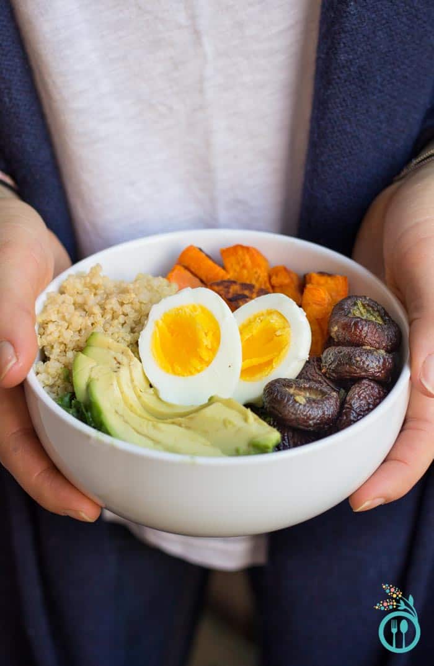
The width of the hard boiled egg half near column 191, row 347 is 5 cm.
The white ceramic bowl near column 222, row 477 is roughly 15 cm across.
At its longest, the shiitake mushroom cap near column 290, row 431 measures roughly 3 cm.
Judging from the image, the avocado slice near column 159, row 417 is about 9 cm long.
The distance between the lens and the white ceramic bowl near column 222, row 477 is 36 cm.
